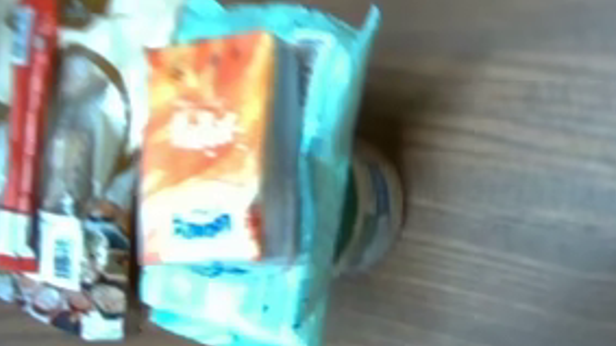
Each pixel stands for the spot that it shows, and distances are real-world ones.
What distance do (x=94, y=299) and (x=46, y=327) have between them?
7.8 centimetres

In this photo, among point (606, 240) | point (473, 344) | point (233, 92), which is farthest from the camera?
point (473, 344)

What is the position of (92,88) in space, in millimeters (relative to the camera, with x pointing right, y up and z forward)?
(-118, 46, 393)

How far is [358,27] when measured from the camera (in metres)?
0.347

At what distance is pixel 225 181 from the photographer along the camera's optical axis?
0.219m

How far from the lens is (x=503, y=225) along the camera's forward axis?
31.0 cm

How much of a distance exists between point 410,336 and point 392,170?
3.09 inches

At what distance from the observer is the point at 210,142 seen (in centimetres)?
22.4

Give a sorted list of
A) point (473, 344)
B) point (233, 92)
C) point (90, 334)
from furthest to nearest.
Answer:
point (90, 334) → point (473, 344) → point (233, 92)

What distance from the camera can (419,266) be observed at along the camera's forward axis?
328 mm

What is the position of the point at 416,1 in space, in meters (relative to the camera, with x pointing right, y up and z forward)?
(0.052, 0.081, 0.333)

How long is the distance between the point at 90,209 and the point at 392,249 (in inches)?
6.57

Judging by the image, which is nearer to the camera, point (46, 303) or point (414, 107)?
point (414, 107)

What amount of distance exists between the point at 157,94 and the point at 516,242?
6.61 inches

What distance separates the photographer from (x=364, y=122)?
0.343 metres

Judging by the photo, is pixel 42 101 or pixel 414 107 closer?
pixel 414 107

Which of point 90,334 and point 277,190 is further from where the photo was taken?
point 90,334

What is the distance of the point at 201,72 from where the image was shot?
23.0cm

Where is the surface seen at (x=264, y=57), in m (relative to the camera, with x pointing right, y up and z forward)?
(-0.013, 0.035, 0.220)

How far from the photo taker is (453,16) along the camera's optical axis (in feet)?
1.067

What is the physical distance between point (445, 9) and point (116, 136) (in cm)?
19.2

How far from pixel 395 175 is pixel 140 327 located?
0.585 feet

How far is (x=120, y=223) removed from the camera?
39.0cm
